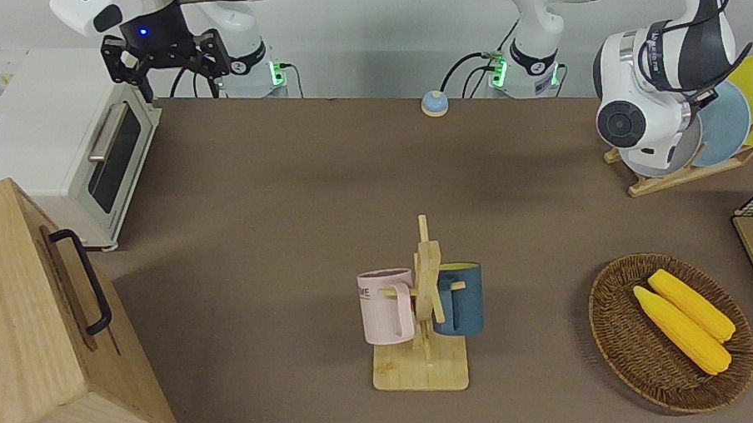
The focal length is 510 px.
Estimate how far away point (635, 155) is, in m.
0.879
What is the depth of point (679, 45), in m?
0.694
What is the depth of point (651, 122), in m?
0.726
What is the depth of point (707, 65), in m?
0.680
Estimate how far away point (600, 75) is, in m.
0.781
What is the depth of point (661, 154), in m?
0.847
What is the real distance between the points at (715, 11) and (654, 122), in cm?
16.1
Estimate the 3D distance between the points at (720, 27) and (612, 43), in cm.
13.9
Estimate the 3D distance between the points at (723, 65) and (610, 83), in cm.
14.0
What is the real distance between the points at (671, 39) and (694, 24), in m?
0.031
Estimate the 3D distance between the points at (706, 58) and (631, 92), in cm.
9.8
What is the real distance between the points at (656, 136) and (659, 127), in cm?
1.3
